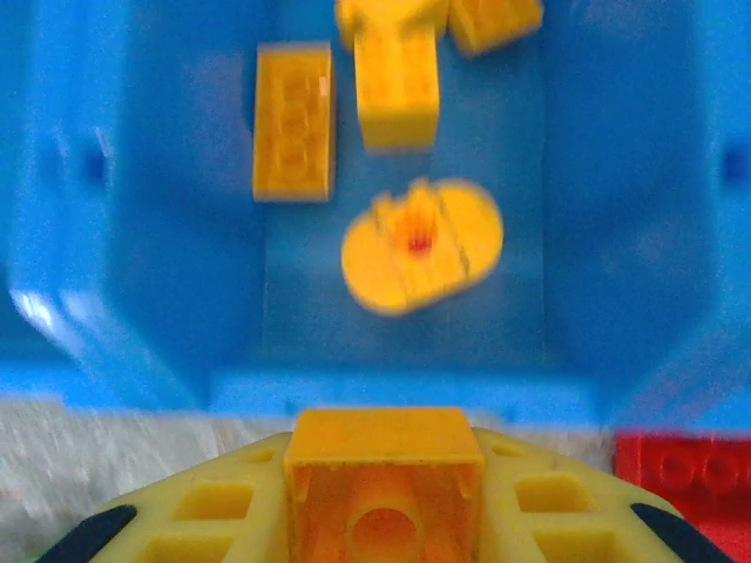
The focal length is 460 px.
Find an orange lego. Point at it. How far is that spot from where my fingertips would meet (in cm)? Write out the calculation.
Where the fingertips would meet: at (382, 455), depth ≈ 9.3 cm
Orange lego: at (377, 497), depth ≈ 7.2 cm
Forward = object depth - fingertip depth = 7.2 - 9.3 = -2.1 cm
Right of the fingertips ≈ -0.1 cm
Down from the fingertips ≈ -0.1 cm
Distance = √(forward² + right² + down²) = √((-2.1)² + (-0.1)² + (-0.1)²) = 2.1 cm
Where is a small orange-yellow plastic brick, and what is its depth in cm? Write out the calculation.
Location: (296, 90)
Edges: (256, 120), (334, 123)
Span in the image = √((334 - 256)² + (123 - 120)²) = 78 px
Real span ≈ 3.3 cm
Distance from the camera = focal length × real span / span in the image = 460 × 3.3 / 78 = 19.5 cm
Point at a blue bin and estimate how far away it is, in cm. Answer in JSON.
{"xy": [191, 296], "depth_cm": 14.1}
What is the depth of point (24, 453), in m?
0.21
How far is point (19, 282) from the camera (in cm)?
10.2
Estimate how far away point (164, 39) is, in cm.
12.4
